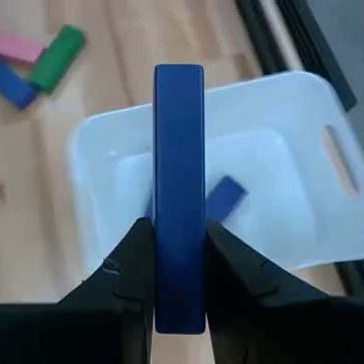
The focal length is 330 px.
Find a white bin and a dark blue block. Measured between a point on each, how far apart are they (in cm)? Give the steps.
White bin: pixel (273, 111), depth ~ 28.0 cm
Dark blue block: pixel (179, 192), depth ~ 9.1 cm
Gap in the image plane ~ 11.5 cm
Depth gap = 28.0 - 9.1 = 18.9 cm
Distance = sqrt(gap in the image plane**2 + depth gap**2) = sqrt(11.5**2 + 18.9**2) = 22.1 cm
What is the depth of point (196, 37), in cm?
34.9
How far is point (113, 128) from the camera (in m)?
0.252
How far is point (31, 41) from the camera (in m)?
0.340
